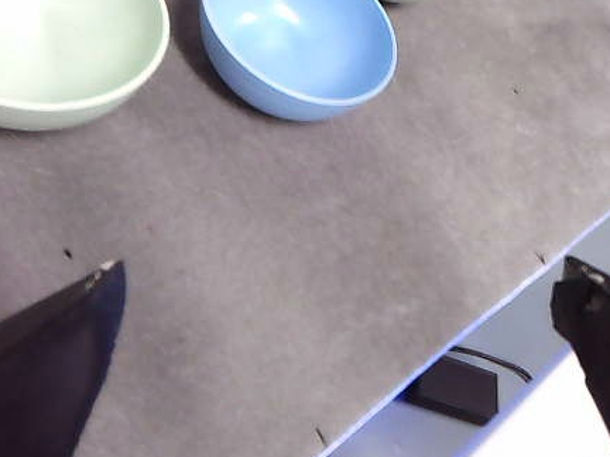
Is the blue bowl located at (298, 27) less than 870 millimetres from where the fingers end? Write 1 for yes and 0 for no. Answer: 1
